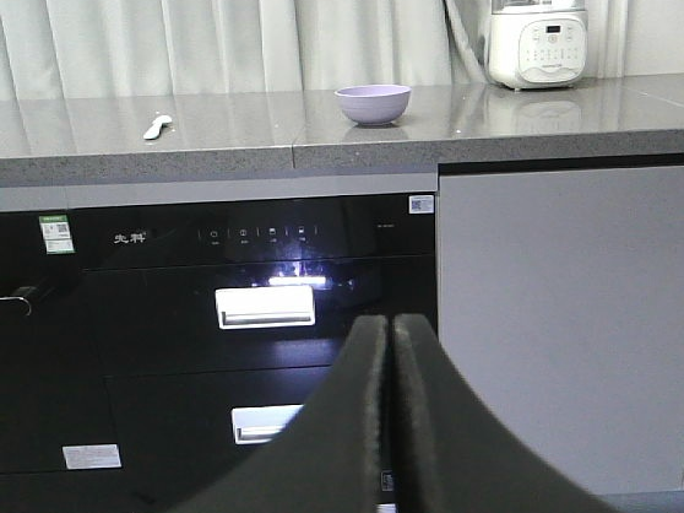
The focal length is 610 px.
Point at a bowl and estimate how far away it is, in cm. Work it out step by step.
Pixel: (376, 103)
Opposite edges: (340, 104), (406, 104)
Size in pixels = 406 - 340 = 66 px
True size ≈ 11.3 cm
Distance from the camera = focal length × true size / size in pixels = 610 × 11.3 / 66 = 104.4 cm
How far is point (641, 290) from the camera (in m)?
1.044
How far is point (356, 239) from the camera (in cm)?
101.7
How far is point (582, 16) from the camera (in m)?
1.331
